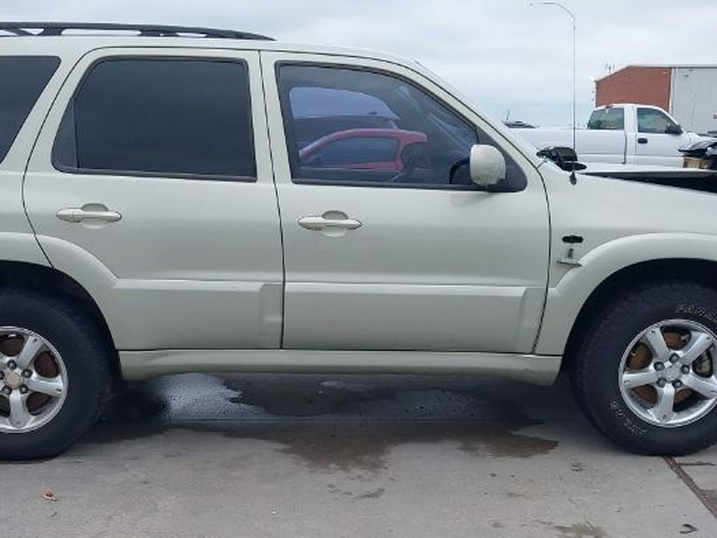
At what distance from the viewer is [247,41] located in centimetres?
485

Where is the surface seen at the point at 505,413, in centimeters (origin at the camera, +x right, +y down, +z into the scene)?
(82, 80, 566)

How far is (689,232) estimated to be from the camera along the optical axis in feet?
15.6

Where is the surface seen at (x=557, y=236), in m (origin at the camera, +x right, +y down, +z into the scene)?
(0.91, -0.14, 4.69)

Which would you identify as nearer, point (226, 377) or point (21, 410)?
point (21, 410)

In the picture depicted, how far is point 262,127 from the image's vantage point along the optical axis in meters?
4.68

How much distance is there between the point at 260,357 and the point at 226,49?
1457 millimetres

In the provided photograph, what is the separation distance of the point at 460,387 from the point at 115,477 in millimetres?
2370

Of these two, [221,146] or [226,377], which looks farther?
[226,377]

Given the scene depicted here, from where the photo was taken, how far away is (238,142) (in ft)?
15.4

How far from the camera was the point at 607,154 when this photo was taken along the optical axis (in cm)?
2073

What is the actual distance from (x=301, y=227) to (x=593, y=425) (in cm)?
171

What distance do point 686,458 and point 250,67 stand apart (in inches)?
110

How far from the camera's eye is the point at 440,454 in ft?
16.2

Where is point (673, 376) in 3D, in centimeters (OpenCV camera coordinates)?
(148, 50, 484)

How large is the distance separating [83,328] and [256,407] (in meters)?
1.36

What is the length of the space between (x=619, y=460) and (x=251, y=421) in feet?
6.24

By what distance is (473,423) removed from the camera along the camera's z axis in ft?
17.9

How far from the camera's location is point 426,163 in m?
4.76

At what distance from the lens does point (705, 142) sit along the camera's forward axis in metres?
15.8
